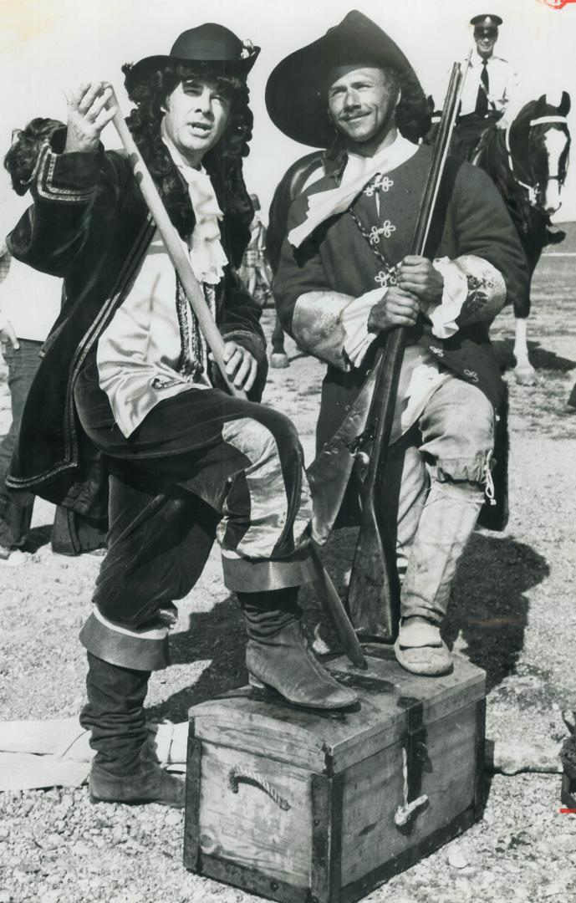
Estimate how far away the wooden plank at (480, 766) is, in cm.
325.0
